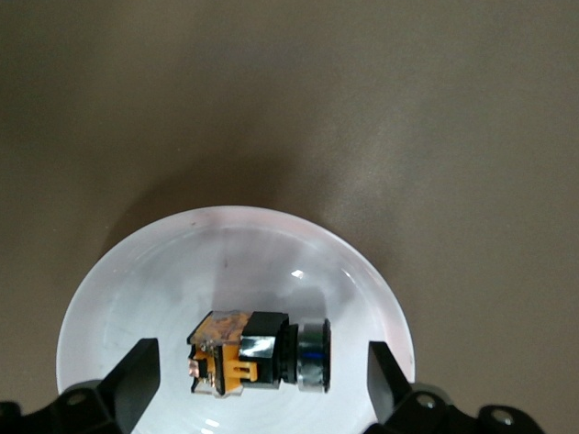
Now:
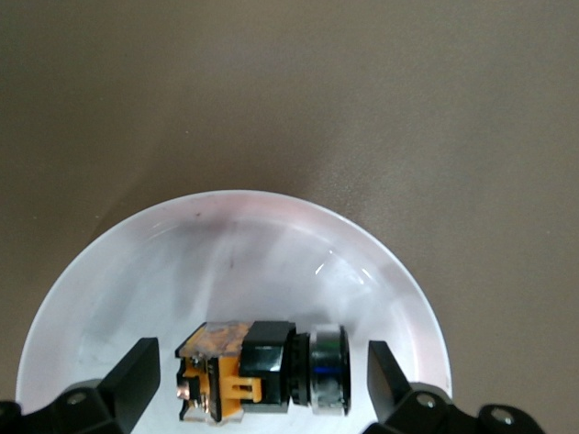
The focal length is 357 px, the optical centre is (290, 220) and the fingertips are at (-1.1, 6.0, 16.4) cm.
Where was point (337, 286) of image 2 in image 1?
[318, 280]
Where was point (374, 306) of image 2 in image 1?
[351, 296]
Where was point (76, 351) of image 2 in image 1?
[101, 340]
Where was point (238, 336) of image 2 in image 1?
[239, 325]
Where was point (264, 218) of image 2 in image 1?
[252, 225]
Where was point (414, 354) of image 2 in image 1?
[385, 336]
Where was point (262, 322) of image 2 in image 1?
[260, 313]
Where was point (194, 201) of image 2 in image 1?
[189, 215]
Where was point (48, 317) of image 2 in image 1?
[75, 314]
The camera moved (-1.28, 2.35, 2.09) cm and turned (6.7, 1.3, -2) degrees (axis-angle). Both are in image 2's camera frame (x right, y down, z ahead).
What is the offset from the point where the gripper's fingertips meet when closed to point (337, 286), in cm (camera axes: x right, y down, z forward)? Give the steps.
Same point in image 1: (318, 280)
Lens distortion: small
Without the rotation = (318, 280) rotated by (-6.7, -1.3, 2) degrees = (308, 325)
Disparity in y = 325 - 286 = 39 px
Pixels from centre = 325 - 220 = 105 px
Depth = (focal length * move down - pixels from centre * move ahead) / disparity = (357 * 2.35 - 105 * 2.09) / 39 = (838.95 - 219.45) / 39 = 619.5 / 39 = 15.9 cm
Right of the camera = (x - centre x) * depth / focal length = (337 - 290) * 15.9 / 357 = 2.1 cm
Down from the camera = (y - centre y) * depth / focal length = (286 - 220) * 15.9 / 357 = 2.9 cm
From the fingertips = (right, down, depth) - fingertips = (2.1, 2.9, 15.9) - (-1.1, 6.0, 16.4) = (3.2, -3.1, -0.5) cm
Between the fingers? no
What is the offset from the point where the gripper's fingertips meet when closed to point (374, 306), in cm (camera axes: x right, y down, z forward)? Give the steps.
Same point in image 1: (351, 296)
Lens distortion: small
Without the rotation = (351, 296) rotated by (-6.7, -1.3, 2) degrees = (341, 343)
Disparity in y = 343 - 306 = 37 px
Pixels from centre = 343 - 220 = 123 px
Depth = (focal length * move down - pixels from centre * move ahead) / disparity = (357 * 2.35 - 123 * 2.09) / 37 = (838.95 - 257.07) / 37 = 581.88 / 37 = 15.7 cm
Right of the camera = (x - centre x) * depth / focal length = (374 - 290) * 15.7 / 357 = 3.7 cm
Down from the camera = (y - centre y) * depth / focal length = (306 - 220) * 15.7 / 357 = 3.8 cm
From the fingertips = (right, down, depth) - fingertips = (3.7, 3.8, 15.7) - (-1.1, 6.0, 16.4) = (4.8, -2.2, -0.7) cm
Between the fingers? no
